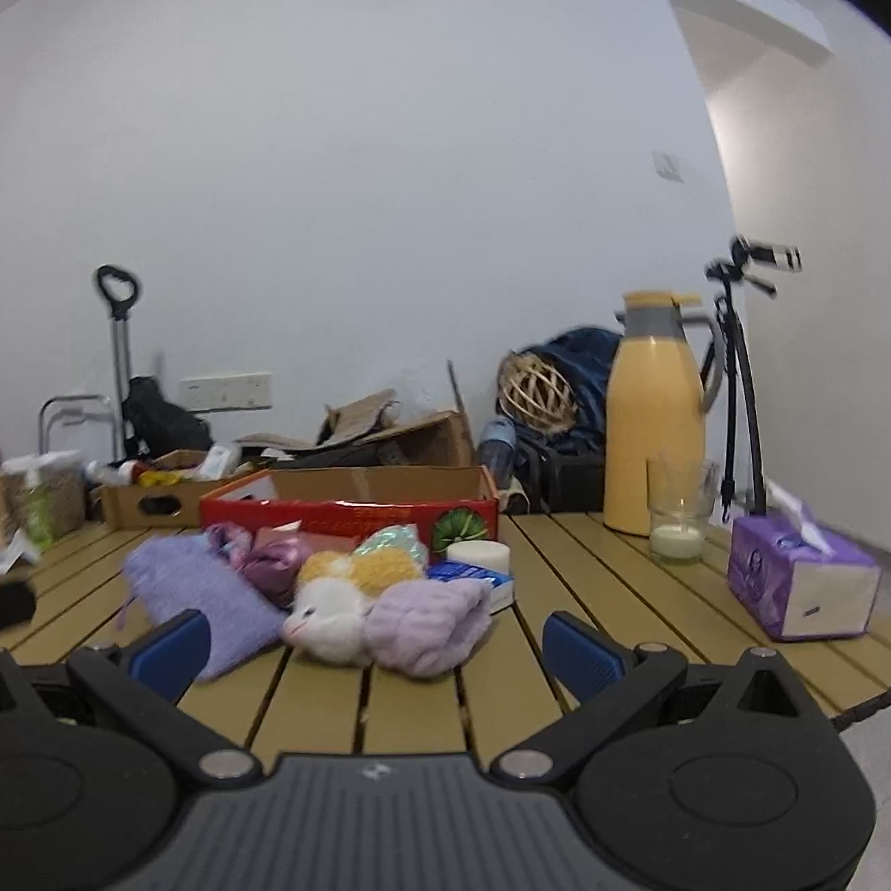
<question>Is the 0.04 m finger gap too small to fit the plush?
a. Yes
b. No</question>
<answer>a</answer>
<question>Left or right: in which direction does the pink cloth located at x=273, y=564 need to move to be horizontally centred, with the camera kept still?
a. right
b. left</question>
<answer>a</answer>
